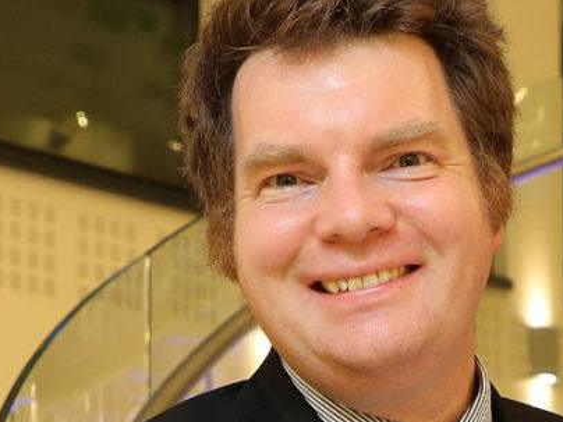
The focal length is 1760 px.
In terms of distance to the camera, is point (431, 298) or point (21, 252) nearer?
point (431, 298)

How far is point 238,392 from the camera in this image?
1916 millimetres

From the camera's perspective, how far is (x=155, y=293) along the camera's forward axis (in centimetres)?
652

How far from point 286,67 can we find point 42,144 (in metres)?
6.80

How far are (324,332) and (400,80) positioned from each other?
270 mm

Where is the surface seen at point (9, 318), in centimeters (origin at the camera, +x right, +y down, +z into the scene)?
(-126, 50, 814)

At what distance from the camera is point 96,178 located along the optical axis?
8.67 m

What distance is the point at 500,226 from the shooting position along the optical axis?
1.93m

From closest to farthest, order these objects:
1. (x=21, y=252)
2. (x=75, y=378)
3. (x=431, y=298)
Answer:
1. (x=431, y=298)
2. (x=75, y=378)
3. (x=21, y=252)

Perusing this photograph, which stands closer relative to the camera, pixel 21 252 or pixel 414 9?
pixel 414 9

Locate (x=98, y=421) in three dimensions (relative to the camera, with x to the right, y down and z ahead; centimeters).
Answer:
(-65, 75, 626)

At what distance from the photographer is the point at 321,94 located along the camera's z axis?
1.74m

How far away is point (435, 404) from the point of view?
1.85 metres

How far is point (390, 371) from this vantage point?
5.81 ft

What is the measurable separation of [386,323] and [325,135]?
198 mm

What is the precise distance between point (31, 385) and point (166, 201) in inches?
128

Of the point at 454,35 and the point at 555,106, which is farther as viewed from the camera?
the point at 555,106

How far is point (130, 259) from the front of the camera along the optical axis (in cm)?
870

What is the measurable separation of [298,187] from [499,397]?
0.43 m

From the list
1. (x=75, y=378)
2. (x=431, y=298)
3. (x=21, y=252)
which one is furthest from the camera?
(x=21, y=252)

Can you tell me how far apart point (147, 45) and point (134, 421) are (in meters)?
3.58

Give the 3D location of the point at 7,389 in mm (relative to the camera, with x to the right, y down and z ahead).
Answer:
(-1265, 824, 8097)

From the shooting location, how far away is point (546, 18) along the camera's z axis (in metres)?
12.2
